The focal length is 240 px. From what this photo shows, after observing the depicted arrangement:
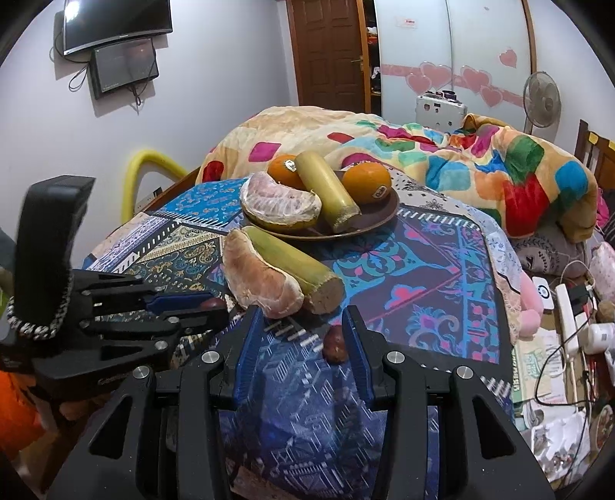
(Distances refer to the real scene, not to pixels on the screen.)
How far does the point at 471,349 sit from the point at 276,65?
2846 millimetres

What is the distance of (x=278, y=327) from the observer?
17.2cm

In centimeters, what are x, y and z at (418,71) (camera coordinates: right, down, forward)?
(94.9, -147.8, 130.8)

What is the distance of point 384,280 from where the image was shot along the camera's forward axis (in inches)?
7.94

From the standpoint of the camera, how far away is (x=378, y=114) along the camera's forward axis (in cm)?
174.6

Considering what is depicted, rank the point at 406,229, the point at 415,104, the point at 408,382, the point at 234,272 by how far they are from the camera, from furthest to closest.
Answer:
the point at 415,104, the point at 406,229, the point at 234,272, the point at 408,382

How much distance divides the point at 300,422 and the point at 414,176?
52.4 cm

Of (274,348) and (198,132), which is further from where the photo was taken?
(198,132)

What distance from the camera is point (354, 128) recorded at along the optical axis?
730 mm

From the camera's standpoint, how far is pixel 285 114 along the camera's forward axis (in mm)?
767

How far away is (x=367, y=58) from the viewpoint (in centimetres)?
137.6

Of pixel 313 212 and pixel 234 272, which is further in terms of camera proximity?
pixel 313 212

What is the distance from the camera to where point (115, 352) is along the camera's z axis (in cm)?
9.0

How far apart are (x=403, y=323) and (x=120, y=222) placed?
139.5cm

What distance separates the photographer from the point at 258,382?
0.138 metres

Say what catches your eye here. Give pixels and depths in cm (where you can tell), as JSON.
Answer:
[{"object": "orange sleeve", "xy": [23, 404]}, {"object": "colourful blanket", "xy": [481, 162], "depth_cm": 56.5}, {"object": "power strip", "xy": [569, 308]}]

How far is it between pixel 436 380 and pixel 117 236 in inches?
27.54

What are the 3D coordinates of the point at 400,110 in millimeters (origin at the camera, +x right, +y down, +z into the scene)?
(839, -1208, 1597)
